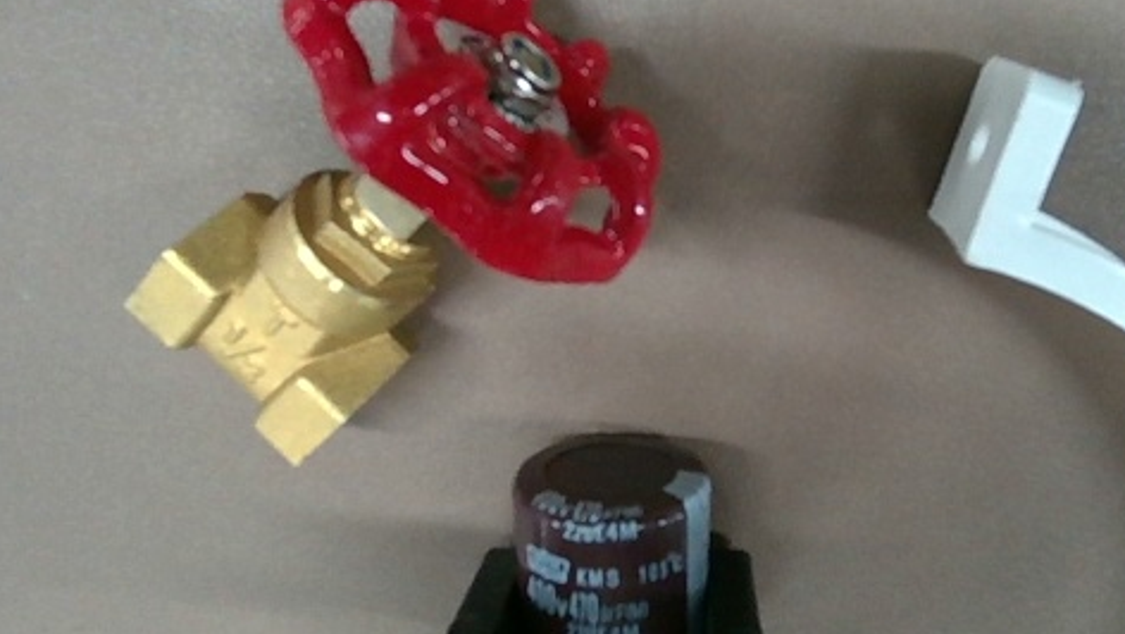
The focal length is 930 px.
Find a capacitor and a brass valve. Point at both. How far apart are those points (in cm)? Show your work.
Capacitor: at (613, 508), depth ≈ 13.0 cm
Brass valve: at (296, 289), depth ≈ 12.2 cm
Offset in the image plane ≈ 5.2 cm
Depth offset = 13.0 − 12.2 = 0.8 cm
Total distance = √(offset in the image plane² + depth offset²) = √(5.2² + 0.8²) = 5.3 cm
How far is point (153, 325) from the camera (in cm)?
12.9
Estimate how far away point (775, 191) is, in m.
0.143
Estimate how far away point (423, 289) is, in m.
0.129
